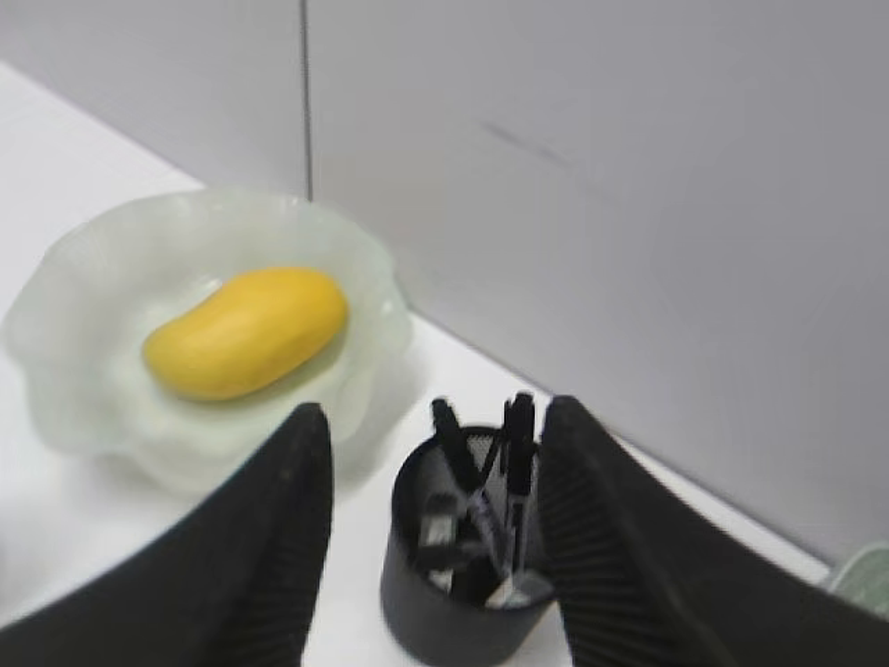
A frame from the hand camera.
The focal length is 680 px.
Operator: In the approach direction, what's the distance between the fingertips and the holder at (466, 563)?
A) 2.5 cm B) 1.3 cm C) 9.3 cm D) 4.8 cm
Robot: C)
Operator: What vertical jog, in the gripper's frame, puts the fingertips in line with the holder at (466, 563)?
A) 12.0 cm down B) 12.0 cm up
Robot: A)
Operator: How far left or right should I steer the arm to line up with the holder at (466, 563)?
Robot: 1.1 cm to the right.
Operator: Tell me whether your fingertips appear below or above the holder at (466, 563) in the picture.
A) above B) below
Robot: A)
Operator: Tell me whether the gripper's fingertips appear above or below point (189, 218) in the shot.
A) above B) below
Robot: B)
